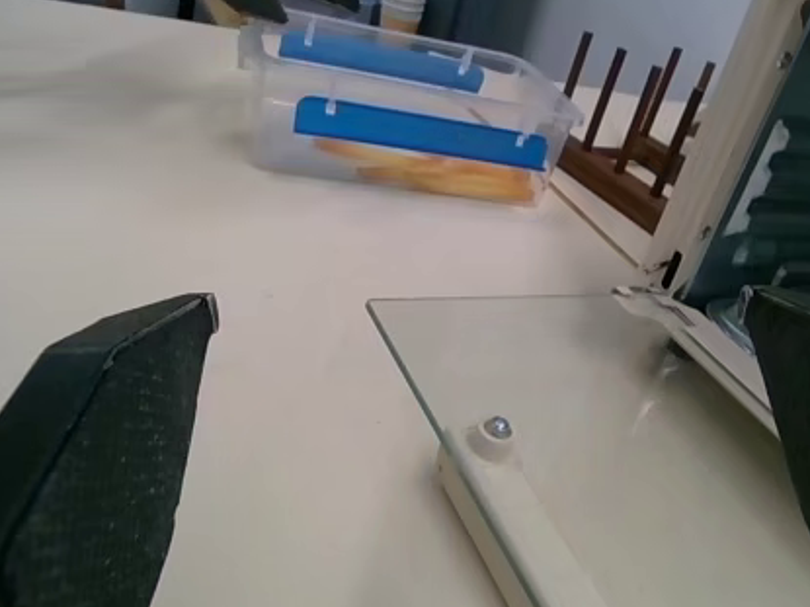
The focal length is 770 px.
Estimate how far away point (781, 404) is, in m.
0.094
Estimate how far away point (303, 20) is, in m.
0.497
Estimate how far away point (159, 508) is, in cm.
8.1
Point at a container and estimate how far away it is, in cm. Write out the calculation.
Position in the image: (371, 106)
Endpoints: (252, 85), (564, 137)
Apparent span = sqrt((564 - 252)^2 + (137 - 85)^2) = 316 px
Real span ≈ 18.4 cm
Depth = focal length * real span / apparent span = 770 * 18.4 / 316 = 44.8 cm
